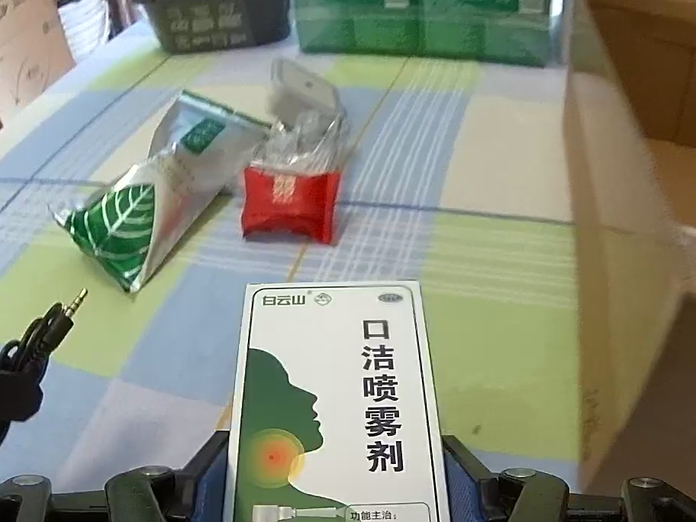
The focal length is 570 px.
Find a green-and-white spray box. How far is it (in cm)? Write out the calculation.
Location: (336, 430)
Edge pixels: (230, 439), (441, 447)
Span in the image = √((441 - 230)² + (447 - 439)²) = 211 px
True span ≈ 4.8 cm
Depth = focal length × true span / span in the image = 570 × 4.8 / 211 = 13.0 cm
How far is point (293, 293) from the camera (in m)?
0.158
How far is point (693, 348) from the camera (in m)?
0.136
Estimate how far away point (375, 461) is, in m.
0.125
